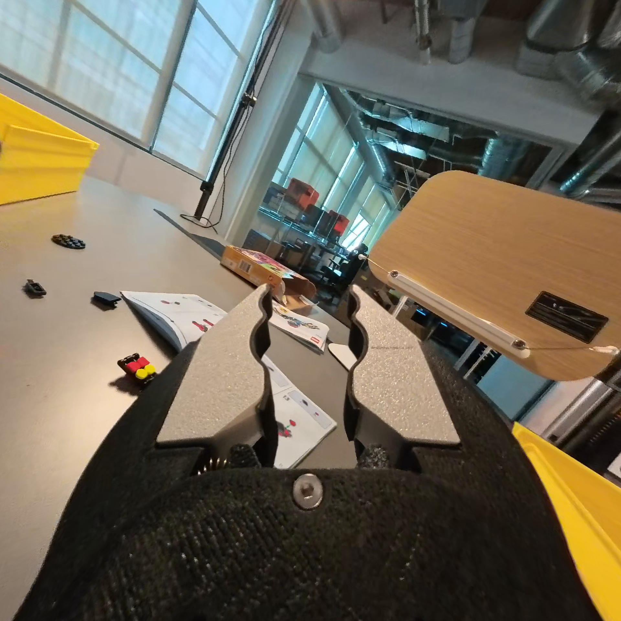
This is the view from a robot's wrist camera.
the point at column 232, row 170 or the point at column 471, row 431 nearer camera = the point at column 471, row 431
distance from camera to the point at column 386, row 413 = 0.07 m
the point at column 174, row 79 camera distance = 2.59 m
measured distance the point at column 471, row 431 to the point at column 174, row 79 = 3.70 m
camera range to the point at column 589, row 397 = 3.33 m
the point at column 345, row 127 z distance from camera = 4.89 m
distance from camera to the point at column 191, row 345 = 0.09 m
